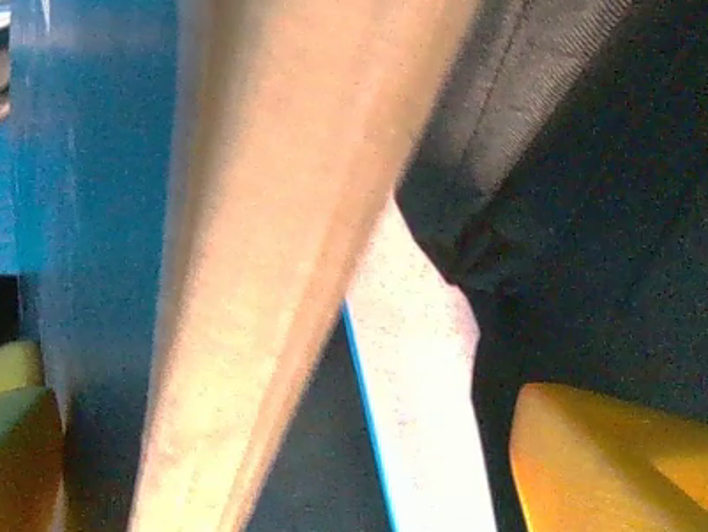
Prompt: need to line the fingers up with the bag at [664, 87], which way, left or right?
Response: Right, no doubt.

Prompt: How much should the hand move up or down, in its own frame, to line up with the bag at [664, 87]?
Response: The gripper should go 2.2 cm up.

